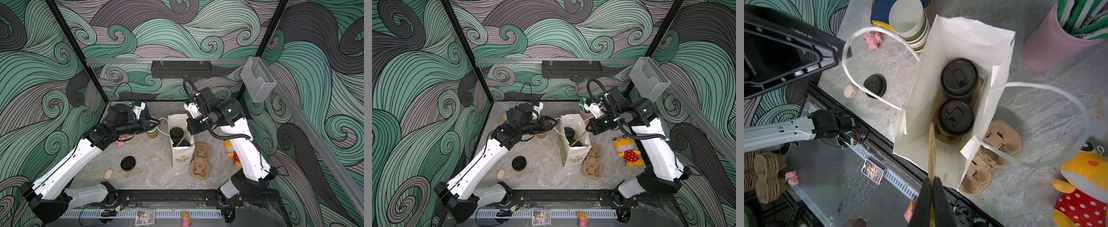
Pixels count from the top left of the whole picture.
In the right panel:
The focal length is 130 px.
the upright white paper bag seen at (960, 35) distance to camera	21 cm.
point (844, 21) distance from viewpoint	58 cm.
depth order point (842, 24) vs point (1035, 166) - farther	Point (842, 24).
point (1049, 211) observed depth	36 cm.
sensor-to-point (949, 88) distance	29 cm.
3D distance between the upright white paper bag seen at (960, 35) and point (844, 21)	63 cm.
